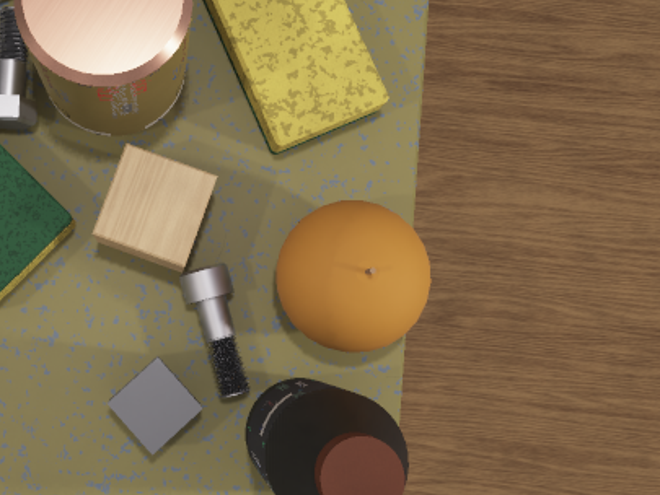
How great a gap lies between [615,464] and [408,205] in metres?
0.821

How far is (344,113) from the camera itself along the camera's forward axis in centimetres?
48.0

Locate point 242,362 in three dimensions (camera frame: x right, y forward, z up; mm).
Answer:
(-44, 474, -57)

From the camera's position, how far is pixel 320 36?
48.1cm

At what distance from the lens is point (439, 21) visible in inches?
48.55

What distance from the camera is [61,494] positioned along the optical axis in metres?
0.466

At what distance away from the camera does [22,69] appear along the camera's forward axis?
46.3 cm

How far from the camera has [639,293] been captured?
1248 mm

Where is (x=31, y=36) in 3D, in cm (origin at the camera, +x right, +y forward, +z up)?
(-12.0, 37.5, 8.6)

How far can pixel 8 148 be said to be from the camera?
0.475m

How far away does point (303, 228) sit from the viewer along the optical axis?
0.450m
